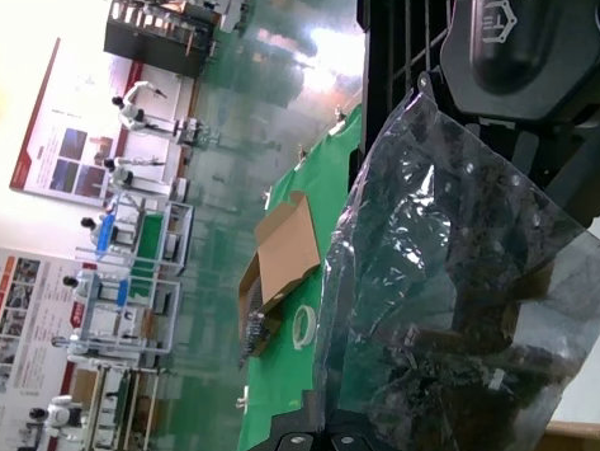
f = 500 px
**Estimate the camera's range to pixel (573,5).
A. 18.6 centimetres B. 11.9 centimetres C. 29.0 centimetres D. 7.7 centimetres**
A

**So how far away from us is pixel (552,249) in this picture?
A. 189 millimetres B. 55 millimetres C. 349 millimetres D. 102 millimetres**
A

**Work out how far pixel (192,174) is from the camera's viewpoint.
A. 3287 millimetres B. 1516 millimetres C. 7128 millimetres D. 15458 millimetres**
C

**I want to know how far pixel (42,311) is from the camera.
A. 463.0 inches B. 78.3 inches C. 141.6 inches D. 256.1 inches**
D

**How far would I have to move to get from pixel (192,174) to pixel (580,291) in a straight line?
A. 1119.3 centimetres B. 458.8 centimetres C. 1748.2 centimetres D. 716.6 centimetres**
D

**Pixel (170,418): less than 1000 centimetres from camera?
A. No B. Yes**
B

